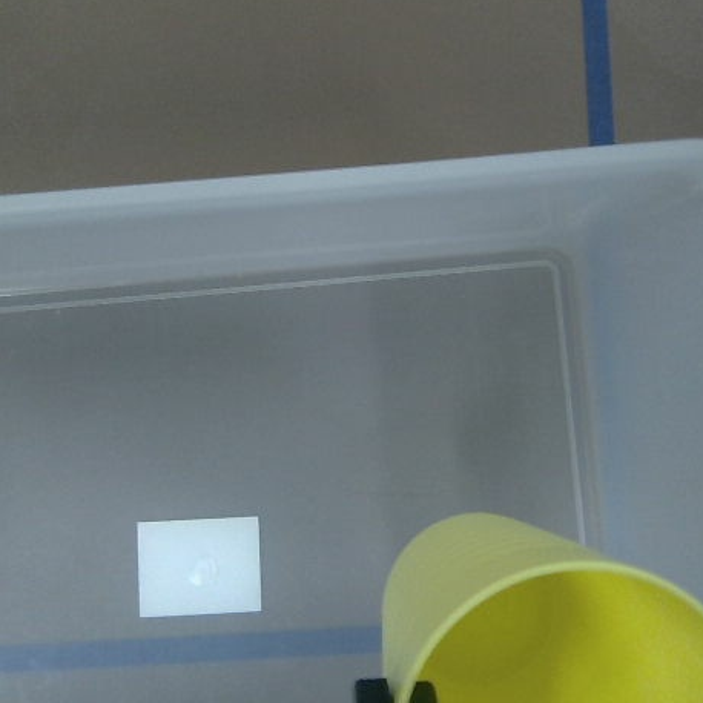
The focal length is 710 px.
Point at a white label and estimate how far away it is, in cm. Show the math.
Pixel: (200, 564)
Edge pixels: (139, 570), (258, 564)
Size in pixels = sqrt((258 - 139)^2 + (570 - 564)^2) = 119 px
Physical size: about 4.4 cm
Distance from the camera = focal length * physical size / size in pixels = 710 * 4.4 / 119 = 26.3 cm
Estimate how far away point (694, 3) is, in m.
0.281
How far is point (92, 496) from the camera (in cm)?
26.3
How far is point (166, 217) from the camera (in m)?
0.180
